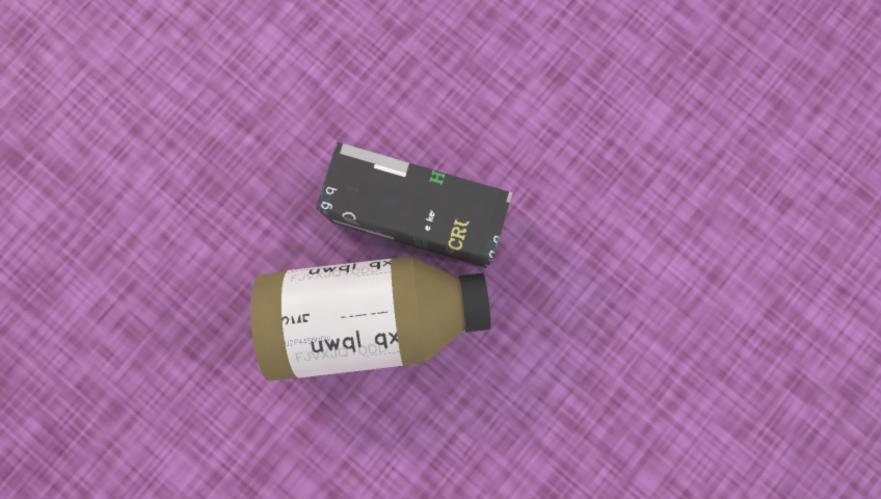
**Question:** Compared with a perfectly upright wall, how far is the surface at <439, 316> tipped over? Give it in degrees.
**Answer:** 54°

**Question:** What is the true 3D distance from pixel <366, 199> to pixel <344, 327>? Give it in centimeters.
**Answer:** 6.5 cm

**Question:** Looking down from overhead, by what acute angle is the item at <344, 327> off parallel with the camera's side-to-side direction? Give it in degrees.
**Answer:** 7°

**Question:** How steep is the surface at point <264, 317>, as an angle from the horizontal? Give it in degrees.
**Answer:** 8°

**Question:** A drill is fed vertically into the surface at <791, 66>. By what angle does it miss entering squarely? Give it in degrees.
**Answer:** 0°

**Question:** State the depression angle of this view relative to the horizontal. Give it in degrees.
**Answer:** 84°

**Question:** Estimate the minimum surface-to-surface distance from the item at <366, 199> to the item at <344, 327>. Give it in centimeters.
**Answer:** 0.5 cm

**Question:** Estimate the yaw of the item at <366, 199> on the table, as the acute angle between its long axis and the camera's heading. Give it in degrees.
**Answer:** 75°

